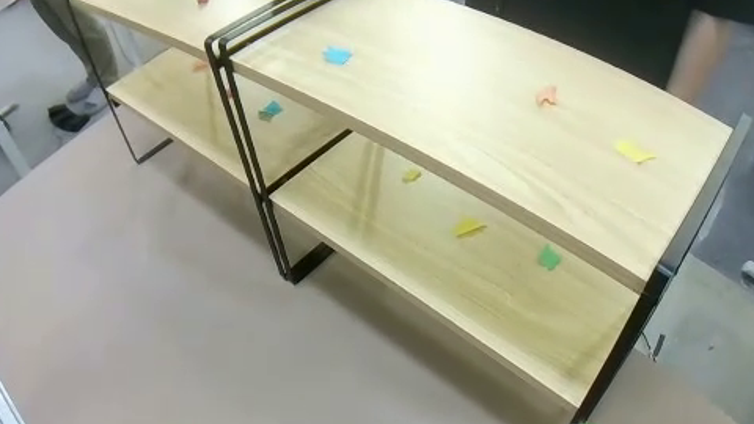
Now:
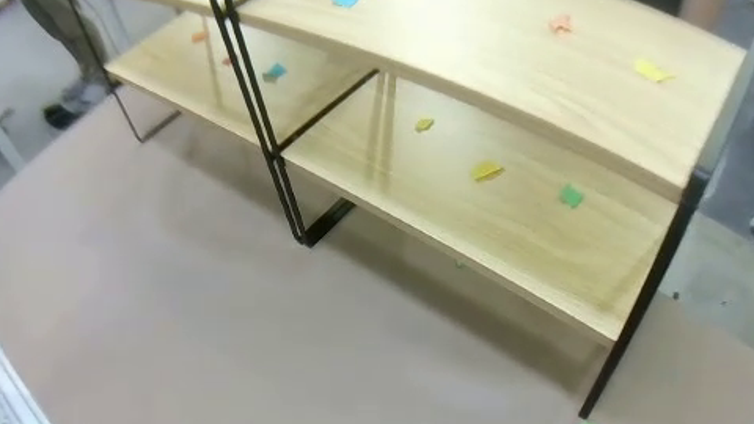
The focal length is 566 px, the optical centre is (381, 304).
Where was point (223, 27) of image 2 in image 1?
[217, 74]
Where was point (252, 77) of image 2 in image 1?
[243, 123]
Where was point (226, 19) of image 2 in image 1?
[221, 67]
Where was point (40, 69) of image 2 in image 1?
[47, 68]
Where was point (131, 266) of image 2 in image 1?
[120, 289]
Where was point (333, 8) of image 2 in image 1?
[324, 65]
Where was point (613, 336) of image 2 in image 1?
[576, 403]
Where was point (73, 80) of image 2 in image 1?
[79, 82]
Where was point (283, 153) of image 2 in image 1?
[271, 195]
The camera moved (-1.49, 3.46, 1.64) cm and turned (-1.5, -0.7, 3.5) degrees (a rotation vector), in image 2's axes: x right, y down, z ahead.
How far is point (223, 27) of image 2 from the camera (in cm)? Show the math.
In image 1: (217, 74)
Lens distortion: too large to triangulate
Estimated depth ~ 45.8 cm
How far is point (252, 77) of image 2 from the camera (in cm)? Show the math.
In image 1: (243, 123)
Lens distortion: too large to triangulate
Estimated depth ~ 50.6 cm
